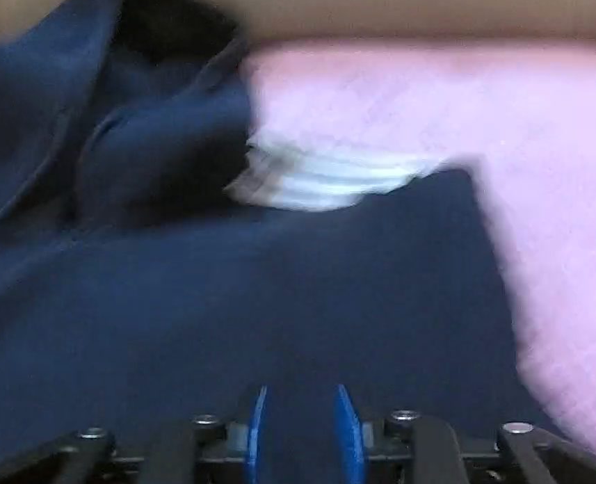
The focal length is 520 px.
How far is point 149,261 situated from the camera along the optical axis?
253 millimetres

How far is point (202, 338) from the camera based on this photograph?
216mm

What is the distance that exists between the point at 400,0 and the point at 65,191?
0.402 metres

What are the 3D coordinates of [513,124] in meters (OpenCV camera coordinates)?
(0.170, -0.095, 0.379)

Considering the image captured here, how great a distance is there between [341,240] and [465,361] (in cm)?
9.1

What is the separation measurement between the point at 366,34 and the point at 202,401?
451 millimetres

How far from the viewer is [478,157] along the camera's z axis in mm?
335

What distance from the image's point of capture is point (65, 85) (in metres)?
0.296

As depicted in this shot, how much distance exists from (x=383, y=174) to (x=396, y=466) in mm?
241

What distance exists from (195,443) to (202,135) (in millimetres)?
233

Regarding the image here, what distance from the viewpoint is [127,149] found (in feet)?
0.953

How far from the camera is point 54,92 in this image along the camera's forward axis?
0.960 feet

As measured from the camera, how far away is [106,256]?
0.839 ft

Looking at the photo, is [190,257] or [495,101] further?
[495,101]

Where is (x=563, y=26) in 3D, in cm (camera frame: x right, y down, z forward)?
(33.7, -28.1, 56.1)

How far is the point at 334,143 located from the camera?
34.4cm

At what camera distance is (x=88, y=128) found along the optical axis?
29.6cm

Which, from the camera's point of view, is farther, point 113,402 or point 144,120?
point 144,120

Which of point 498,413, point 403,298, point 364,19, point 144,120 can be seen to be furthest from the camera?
point 364,19

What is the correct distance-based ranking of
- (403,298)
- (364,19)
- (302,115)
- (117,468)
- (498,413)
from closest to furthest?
(117,468) → (498,413) → (403,298) → (302,115) → (364,19)

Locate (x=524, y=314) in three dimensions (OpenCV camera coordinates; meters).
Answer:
(0.108, 0.034, 0.228)

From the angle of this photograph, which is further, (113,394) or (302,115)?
(302,115)

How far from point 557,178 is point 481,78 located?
168 millimetres
